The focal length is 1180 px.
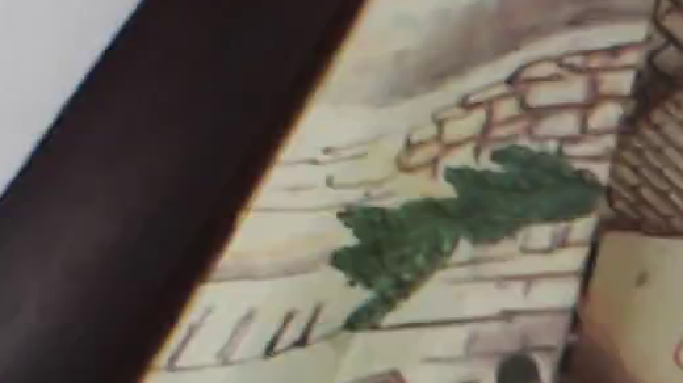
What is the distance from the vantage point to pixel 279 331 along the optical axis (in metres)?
0.152

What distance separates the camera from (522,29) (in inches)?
6.34

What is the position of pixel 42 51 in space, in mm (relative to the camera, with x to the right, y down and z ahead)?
(-41, -19, 168)

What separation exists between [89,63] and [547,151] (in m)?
0.066

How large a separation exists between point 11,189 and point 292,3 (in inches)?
1.84

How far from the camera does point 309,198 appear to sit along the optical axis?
0.526 ft

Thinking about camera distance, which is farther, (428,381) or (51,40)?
(51,40)

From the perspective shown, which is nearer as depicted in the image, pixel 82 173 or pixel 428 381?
pixel 428 381

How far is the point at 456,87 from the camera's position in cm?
16.0

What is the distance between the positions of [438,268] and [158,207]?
0.137 feet

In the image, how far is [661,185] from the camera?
0.168 meters

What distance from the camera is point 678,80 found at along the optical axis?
6.79 inches

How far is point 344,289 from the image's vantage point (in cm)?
15.0

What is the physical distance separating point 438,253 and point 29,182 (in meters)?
0.057

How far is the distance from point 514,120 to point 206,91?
0.044 metres

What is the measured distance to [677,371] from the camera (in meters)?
0.160

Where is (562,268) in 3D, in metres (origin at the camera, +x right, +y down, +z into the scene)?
(0.026, 0.009, 0.136)

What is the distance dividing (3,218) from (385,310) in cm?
5.4

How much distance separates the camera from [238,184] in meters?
0.164

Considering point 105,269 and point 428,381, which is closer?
point 428,381

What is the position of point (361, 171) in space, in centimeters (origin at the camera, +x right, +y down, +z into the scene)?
(0.3, -0.3, 15.9)
